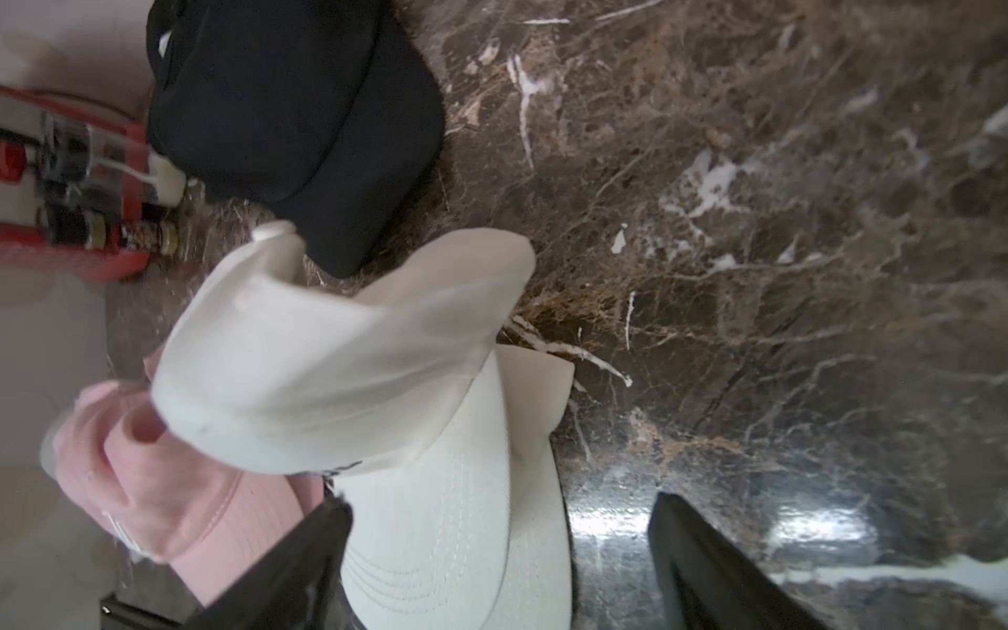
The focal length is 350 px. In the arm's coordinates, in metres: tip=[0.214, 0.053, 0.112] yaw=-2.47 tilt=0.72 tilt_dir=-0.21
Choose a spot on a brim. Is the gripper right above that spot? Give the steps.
Brim: pixel (386, 145)
Spot straight below the gripper: (600, 429)
Gap right in the image ≈ -0.140 m
Gap up in the image ≈ 0.168 m
Image right, in the arm's axes = (cos(yaw), sin(yaw)) = (cos(-2.47), sin(-2.47)) = (-0.783, -0.622)
Image up, in the arm's axes = (-sin(yaw), cos(yaw)) = (0.622, -0.783)
Move = gap right × image right + gap up × image up = -0.140 × (-0.783, -0.622) + 0.168 × (0.622, -0.783) = (0.214, -0.044) m
Target = tip + move = (0.214, 0.053) + (0.214, -0.044) = (0.428, 0.009) m
Distance to move = √(0.214² + (-0.044)²) = 0.218 m
Lined up (within 0.02 m)? 0.218 ≥ 0.02, so no
